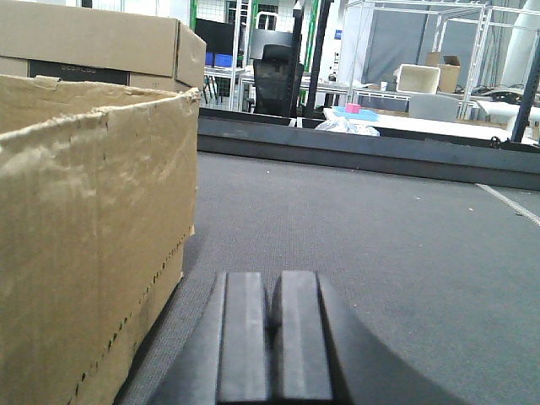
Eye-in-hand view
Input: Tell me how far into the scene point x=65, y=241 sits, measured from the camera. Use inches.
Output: 7.2 inches
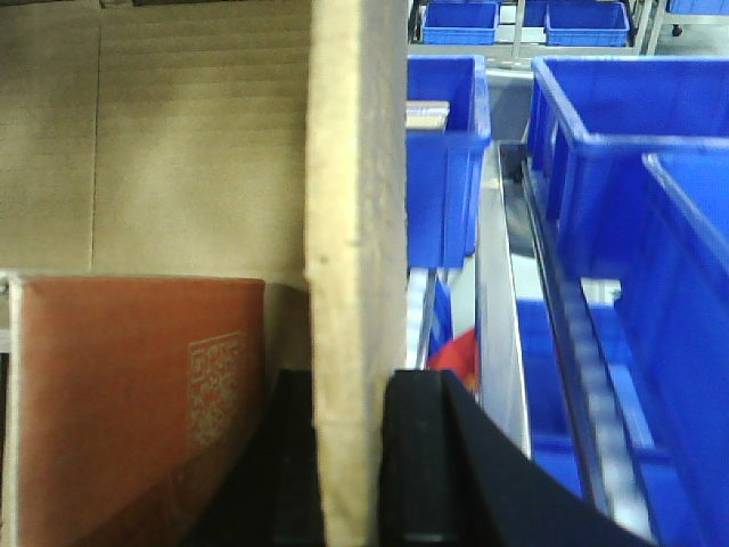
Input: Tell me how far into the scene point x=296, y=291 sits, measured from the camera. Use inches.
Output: 11.0 inches
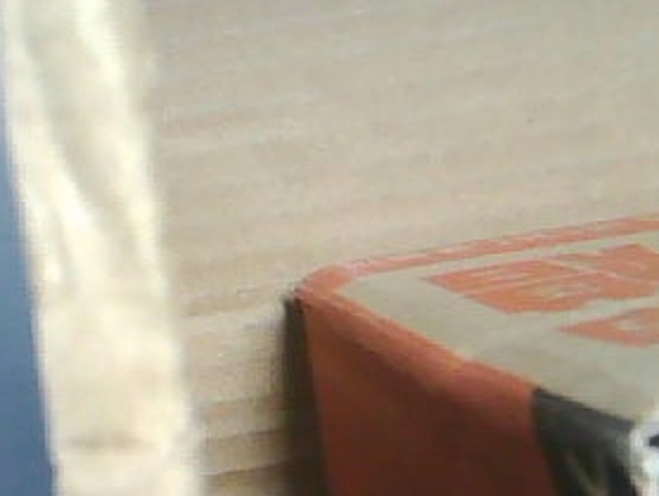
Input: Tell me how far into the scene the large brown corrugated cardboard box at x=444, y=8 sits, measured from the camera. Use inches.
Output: 10.2 inches
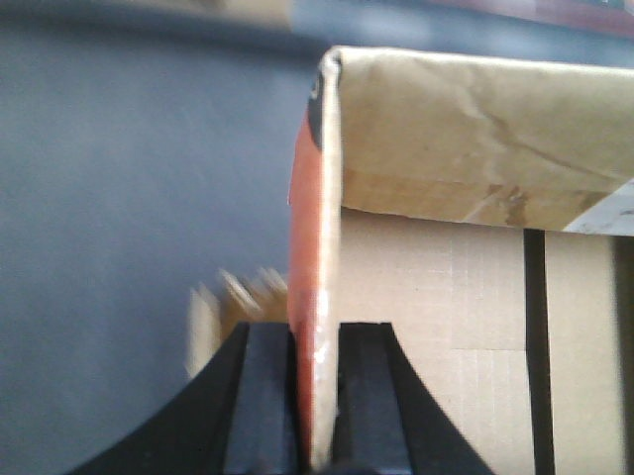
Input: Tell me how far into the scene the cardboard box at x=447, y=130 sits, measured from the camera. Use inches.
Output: 5.9 inches
